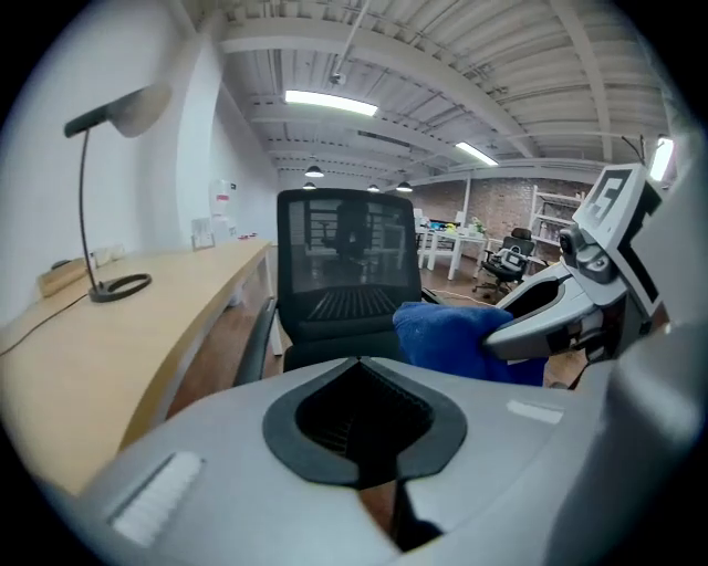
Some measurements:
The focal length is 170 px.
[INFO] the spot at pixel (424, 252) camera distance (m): 3.2
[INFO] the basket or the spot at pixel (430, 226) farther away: not in view
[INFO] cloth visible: yes
